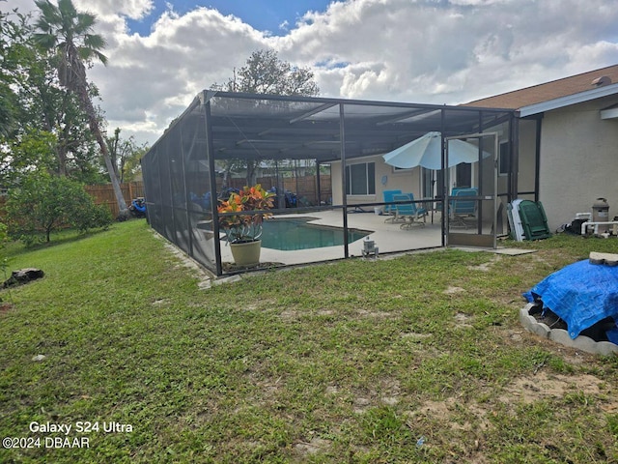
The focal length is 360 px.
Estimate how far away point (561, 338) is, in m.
2.602
